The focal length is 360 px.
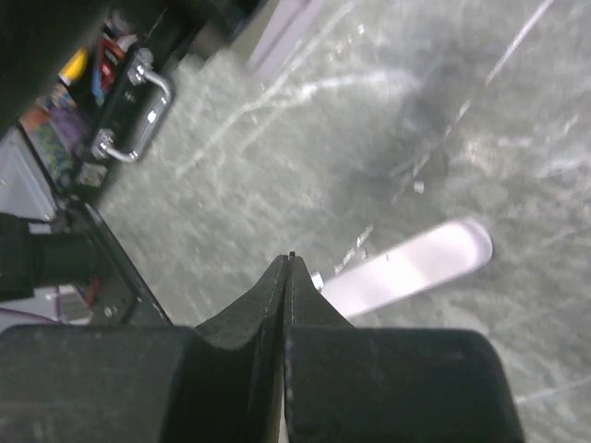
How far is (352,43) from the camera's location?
27.3 cm

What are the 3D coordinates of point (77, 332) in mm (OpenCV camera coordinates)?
(-21, 11, 33)

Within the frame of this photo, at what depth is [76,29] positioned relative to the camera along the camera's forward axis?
107mm

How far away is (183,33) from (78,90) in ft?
1.34

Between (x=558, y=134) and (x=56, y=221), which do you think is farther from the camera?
(x=56, y=221)

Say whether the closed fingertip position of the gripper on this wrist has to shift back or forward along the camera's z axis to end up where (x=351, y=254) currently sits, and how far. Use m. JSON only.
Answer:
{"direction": "forward", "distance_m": 0.118}

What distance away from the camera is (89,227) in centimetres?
43.6

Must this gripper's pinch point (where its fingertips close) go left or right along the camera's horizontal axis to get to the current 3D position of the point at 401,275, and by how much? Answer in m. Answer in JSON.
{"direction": "right", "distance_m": 0.060}

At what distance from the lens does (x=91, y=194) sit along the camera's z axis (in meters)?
0.44

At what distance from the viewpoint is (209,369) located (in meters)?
0.04

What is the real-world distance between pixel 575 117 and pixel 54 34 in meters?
0.24

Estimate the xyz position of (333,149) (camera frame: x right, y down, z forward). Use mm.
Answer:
(24, -54, 278)

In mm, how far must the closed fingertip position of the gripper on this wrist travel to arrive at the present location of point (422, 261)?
82

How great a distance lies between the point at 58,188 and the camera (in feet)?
1.39

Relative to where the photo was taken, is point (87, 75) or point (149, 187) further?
point (87, 75)

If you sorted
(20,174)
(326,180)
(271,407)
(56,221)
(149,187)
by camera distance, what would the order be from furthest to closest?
1. (20,174)
2. (56,221)
3. (149,187)
4. (326,180)
5. (271,407)

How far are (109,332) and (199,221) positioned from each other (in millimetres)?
330

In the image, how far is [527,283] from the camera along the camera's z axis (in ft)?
0.68

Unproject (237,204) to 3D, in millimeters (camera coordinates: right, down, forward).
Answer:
(-58, -14, 328)

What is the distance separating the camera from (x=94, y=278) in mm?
422

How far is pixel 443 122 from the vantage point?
0.24 meters

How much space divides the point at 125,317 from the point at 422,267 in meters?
0.34

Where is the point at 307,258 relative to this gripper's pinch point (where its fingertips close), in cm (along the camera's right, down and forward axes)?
(0.9, 1.2, 13.8)

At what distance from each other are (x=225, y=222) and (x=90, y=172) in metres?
0.19

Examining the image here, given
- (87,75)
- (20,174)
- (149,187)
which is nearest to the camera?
(149,187)

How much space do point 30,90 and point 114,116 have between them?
30.3 centimetres
